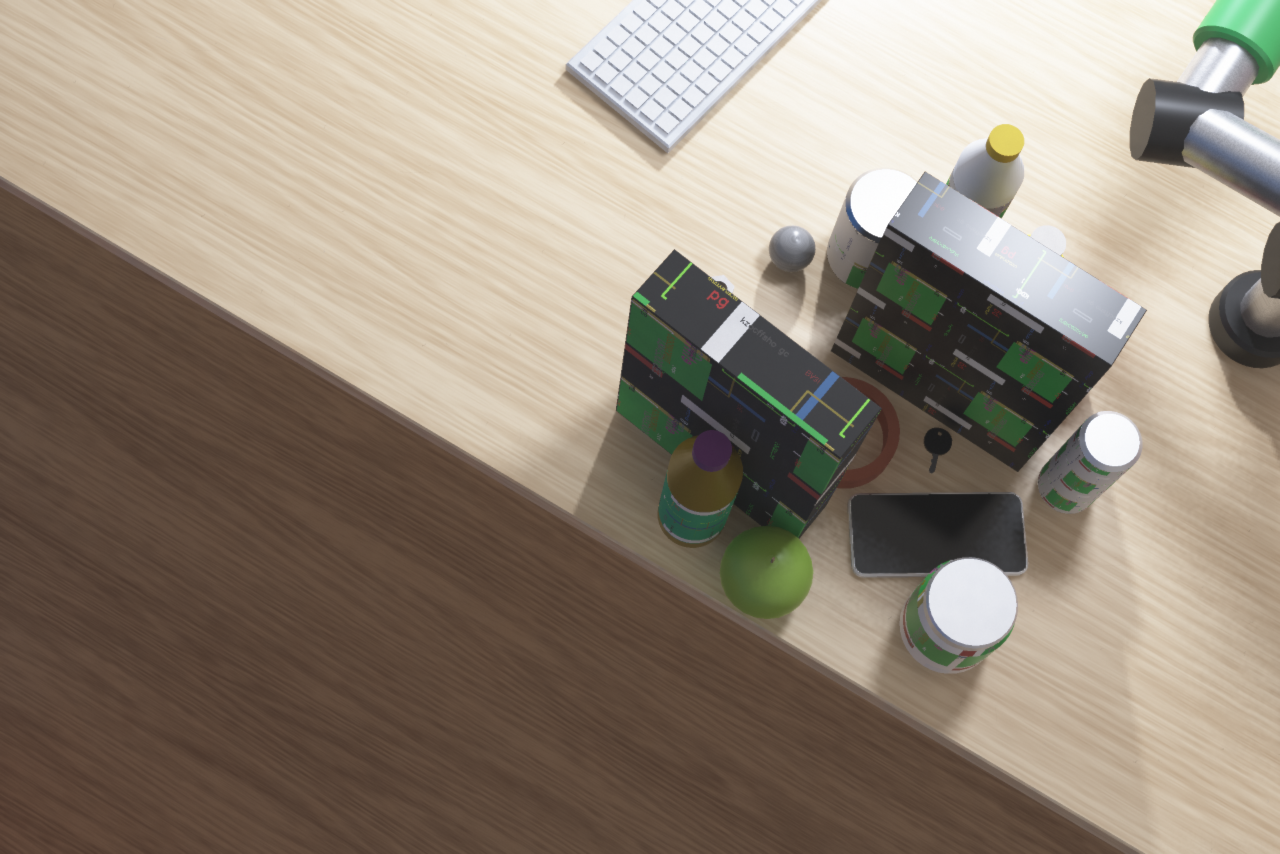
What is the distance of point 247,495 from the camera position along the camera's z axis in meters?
2.382

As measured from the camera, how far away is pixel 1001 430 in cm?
152.8

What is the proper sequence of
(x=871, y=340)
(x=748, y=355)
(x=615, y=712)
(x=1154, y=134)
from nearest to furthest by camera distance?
(x=748, y=355) → (x=1154, y=134) → (x=871, y=340) → (x=615, y=712)

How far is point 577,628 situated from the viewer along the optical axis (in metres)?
2.350

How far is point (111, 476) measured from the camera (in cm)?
237.9

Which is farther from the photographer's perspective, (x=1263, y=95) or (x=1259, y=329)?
(x=1263, y=95)

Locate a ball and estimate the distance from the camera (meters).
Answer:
[792, 248], 1.591 meters

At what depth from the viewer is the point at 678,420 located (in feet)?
4.849

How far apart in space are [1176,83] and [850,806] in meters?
1.178

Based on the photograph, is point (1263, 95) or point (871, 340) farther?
point (1263, 95)

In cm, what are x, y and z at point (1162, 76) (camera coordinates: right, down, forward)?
(50.8, -34.1, 171.8)

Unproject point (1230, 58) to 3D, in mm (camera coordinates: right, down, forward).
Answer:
(473, -295, 1416)

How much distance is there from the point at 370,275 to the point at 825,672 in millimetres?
540

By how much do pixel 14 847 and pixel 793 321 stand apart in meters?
1.271

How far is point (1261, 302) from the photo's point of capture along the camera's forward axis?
1562mm

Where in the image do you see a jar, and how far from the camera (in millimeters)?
(959, 615), 1431 millimeters

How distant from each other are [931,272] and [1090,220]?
36.2 cm

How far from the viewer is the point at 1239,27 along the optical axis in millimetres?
1411

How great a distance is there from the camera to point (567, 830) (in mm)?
2266
